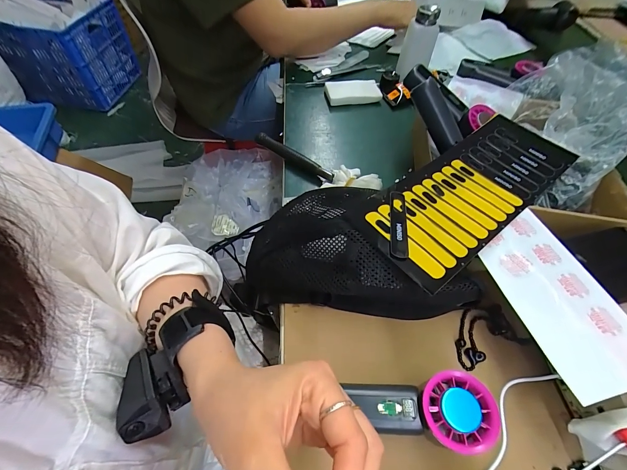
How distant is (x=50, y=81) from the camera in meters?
1.456

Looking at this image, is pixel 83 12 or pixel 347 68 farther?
pixel 83 12

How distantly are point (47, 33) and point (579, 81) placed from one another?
191.5 cm

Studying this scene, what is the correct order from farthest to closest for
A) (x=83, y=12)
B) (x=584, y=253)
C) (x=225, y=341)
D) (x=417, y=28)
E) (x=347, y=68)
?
(x=83, y=12) > (x=347, y=68) > (x=417, y=28) > (x=584, y=253) > (x=225, y=341)

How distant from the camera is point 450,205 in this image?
0.320 m

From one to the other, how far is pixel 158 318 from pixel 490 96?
0.554 meters

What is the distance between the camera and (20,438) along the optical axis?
0.156m

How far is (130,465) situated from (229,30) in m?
0.731

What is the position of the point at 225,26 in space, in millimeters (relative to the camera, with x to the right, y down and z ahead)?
(-188, -443, 613)

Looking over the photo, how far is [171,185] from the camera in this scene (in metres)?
1.317

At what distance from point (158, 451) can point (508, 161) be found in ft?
1.593

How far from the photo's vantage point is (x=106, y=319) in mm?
216

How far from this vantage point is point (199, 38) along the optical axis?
1.990ft

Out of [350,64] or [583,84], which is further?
[350,64]

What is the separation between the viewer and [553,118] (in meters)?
0.398

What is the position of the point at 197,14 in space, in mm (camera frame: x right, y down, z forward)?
(-216, -410, 536)

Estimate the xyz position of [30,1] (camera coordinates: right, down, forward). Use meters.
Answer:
(-1.330, -1.098, 1.355)

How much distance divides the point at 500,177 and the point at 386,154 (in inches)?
6.99

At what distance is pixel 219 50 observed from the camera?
704mm

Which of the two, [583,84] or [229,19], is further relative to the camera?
[229,19]

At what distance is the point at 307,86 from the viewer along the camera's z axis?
1.936 ft

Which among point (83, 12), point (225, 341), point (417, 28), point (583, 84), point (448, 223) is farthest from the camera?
point (83, 12)

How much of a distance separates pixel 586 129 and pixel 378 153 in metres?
0.274
